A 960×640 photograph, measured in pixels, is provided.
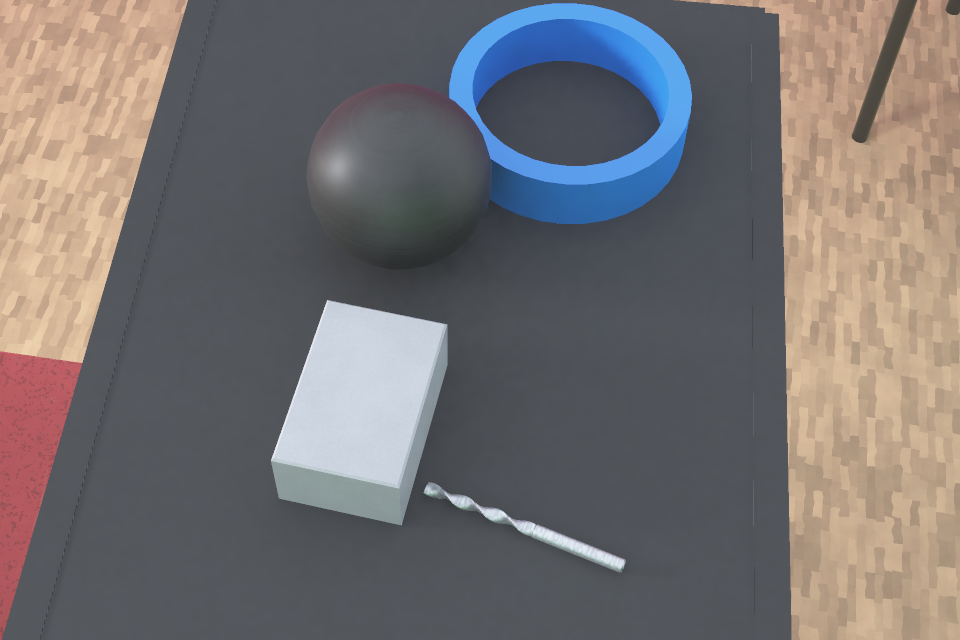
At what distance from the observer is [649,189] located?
1.847ft

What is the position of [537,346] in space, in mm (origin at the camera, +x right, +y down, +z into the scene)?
(21, 10, 532)

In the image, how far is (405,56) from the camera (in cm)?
61.0

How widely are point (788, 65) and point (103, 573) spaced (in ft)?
7.660

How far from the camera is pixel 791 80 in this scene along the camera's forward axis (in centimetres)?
262.9

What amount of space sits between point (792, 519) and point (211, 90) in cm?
169.7

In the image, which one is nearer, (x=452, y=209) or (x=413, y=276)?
(x=452, y=209)

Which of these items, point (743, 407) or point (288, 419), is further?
point (743, 407)

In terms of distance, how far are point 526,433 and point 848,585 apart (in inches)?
66.78

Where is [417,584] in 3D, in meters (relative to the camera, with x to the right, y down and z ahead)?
(-0.020, 0.086, 0.481)

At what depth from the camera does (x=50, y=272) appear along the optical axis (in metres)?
2.371

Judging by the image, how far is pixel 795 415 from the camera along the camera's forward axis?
7.375 feet

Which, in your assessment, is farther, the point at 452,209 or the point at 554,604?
the point at 452,209

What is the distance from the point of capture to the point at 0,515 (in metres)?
1.135

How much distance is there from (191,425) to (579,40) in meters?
0.224

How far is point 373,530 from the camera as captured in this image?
19.33 inches

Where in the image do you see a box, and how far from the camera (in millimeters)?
(361, 412), 483 millimeters

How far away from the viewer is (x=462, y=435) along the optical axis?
0.511 metres
